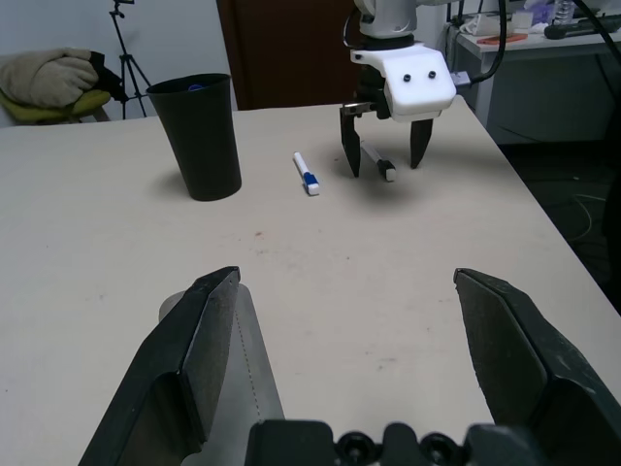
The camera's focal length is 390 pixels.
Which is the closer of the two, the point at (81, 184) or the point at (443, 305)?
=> The closer one is the point at (443, 305).
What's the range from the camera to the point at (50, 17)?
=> Approximately 73.8 inches.
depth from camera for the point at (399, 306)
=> Looks like 9.9 inches.
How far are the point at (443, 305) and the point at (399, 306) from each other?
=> That's roughly 1.1 inches.
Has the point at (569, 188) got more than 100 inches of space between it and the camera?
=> No.
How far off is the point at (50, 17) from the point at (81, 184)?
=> About 78.5 inches apart.
